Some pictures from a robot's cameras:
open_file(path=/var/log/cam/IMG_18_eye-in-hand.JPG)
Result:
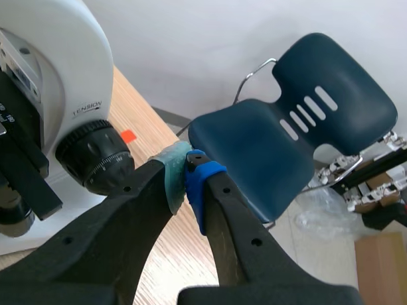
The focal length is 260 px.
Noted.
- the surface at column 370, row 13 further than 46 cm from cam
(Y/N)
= Y
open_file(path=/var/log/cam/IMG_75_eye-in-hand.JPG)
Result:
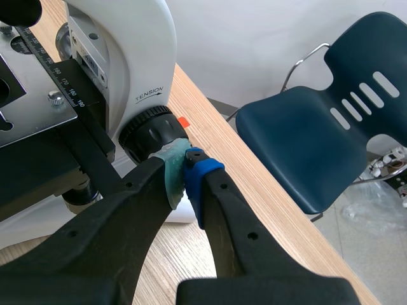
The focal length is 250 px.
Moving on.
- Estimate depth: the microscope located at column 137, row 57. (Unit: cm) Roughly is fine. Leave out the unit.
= 15
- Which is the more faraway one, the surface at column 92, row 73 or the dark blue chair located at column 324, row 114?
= dark blue chair located at column 324, row 114
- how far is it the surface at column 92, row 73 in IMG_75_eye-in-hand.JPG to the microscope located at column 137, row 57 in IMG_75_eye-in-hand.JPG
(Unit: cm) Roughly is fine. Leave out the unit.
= 5
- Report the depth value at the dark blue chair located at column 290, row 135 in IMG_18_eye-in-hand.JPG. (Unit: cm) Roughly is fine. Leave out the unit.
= 113
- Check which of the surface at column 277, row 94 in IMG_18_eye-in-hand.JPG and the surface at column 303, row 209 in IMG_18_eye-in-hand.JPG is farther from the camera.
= surface at column 303, row 209 in IMG_18_eye-in-hand.JPG
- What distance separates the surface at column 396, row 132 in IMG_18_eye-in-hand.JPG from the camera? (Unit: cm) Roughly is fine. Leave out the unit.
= 138
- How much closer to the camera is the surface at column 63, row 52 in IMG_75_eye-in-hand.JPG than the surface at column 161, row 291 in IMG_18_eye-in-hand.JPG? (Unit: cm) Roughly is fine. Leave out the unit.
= 8
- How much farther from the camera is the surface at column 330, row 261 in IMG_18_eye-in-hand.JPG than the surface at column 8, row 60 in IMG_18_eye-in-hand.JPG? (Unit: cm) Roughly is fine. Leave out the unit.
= 129
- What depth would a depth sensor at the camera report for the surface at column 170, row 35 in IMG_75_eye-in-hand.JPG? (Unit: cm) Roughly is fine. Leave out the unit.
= 16
